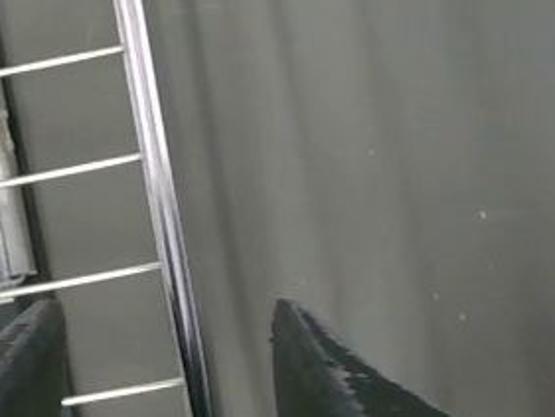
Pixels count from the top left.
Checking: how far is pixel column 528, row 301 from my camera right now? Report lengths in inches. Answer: about 8.5 in
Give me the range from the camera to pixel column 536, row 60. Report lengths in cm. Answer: about 22.2 cm
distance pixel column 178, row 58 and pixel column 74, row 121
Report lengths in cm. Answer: about 3.6 cm
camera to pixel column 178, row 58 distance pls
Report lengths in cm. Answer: about 22.6 cm
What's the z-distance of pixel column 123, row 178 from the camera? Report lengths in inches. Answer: about 8.8 in
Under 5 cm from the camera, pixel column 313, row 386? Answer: no
